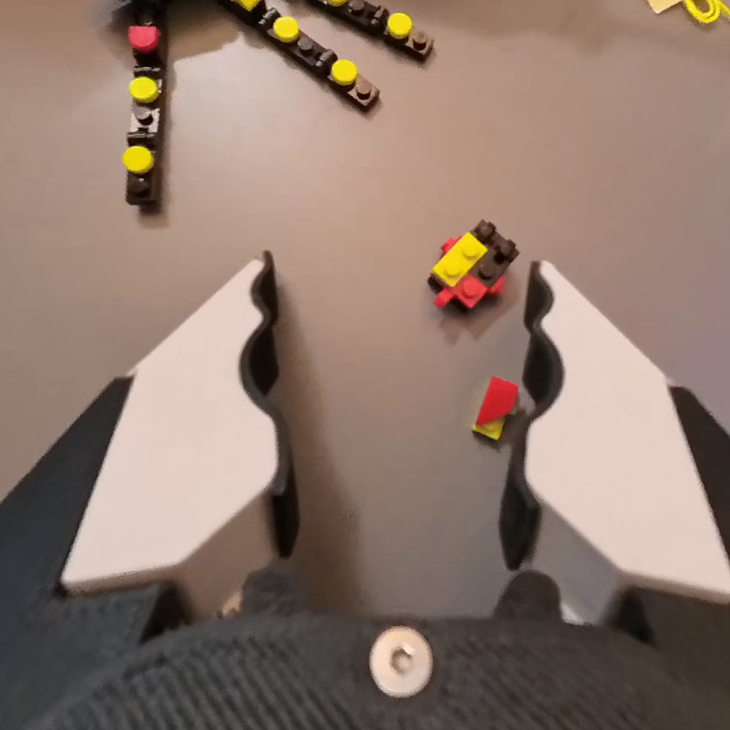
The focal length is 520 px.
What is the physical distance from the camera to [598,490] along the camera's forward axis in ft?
0.23

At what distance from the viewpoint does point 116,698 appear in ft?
0.17

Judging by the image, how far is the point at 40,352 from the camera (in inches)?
6.15

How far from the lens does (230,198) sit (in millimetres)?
161

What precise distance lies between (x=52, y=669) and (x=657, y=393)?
88mm

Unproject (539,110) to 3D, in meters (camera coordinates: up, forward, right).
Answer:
(0.089, 0.165, 0.061)

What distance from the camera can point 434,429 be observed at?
0.15 m

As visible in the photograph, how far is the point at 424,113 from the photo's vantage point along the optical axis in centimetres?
16.5

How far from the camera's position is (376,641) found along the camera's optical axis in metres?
0.06

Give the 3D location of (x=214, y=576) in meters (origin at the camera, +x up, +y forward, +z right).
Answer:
(-0.026, 0.070, -0.018)

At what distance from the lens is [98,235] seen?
16.0cm

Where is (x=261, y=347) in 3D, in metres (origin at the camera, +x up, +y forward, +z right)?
(0.005, 0.104, -0.020)

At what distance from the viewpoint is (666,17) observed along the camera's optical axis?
16.9 cm
